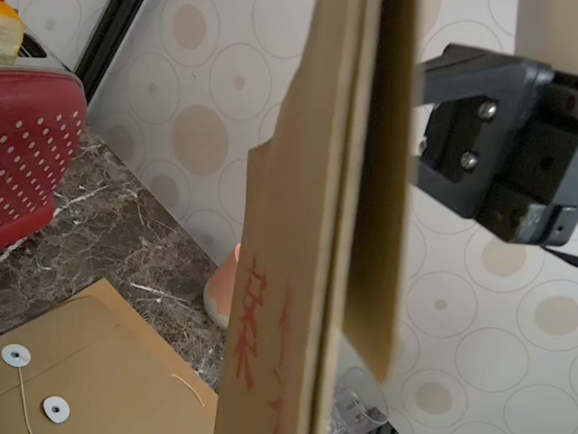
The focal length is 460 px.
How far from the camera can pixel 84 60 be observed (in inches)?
31.06

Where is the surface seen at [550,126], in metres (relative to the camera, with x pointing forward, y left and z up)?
(0.206, -0.110, 0.034)

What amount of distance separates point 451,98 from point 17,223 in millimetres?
451

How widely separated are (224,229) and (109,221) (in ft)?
0.723

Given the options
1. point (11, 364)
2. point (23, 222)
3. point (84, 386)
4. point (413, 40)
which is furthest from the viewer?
point (23, 222)

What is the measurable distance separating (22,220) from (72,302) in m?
0.095

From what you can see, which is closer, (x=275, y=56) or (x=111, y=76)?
(x=275, y=56)

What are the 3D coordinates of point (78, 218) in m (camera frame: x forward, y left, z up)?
(0.598, 0.276, -0.004)

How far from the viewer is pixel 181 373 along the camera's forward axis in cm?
52.7

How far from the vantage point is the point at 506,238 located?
8.28 inches

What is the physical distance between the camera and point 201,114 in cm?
78.2

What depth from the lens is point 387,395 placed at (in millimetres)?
772

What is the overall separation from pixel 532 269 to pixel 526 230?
20.64 inches

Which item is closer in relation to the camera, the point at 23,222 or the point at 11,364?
the point at 11,364

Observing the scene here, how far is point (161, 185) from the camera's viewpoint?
0.832m

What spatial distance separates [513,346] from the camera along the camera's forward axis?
0.692 meters

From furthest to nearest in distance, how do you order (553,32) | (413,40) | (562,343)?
1. (562,343)
2. (553,32)
3. (413,40)

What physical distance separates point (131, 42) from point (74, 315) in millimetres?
482

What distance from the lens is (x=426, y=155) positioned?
235mm

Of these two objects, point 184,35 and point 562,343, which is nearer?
point 562,343

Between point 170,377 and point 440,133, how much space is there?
40.9 centimetres

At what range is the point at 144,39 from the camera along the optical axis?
78.9 centimetres

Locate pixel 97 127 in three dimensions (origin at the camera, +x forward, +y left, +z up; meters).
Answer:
(0.851, 0.347, 0.145)
